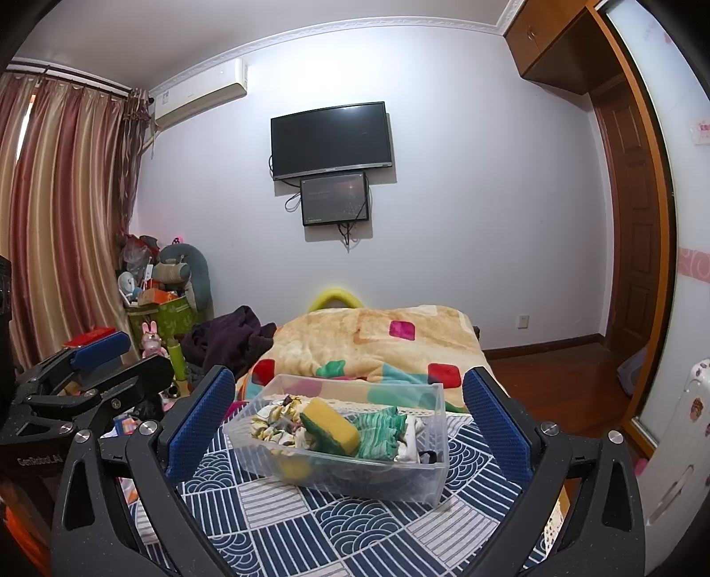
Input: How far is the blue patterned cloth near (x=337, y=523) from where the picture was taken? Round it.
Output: Around 22cm
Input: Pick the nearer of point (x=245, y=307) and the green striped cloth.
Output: The green striped cloth
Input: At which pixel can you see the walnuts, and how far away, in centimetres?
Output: I don't see any walnuts in this image.
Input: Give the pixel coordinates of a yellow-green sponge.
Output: (x=330, y=426)
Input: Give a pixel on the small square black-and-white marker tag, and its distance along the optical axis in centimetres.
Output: I can't answer that: there isn't a small square black-and-white marker tag in the photo.
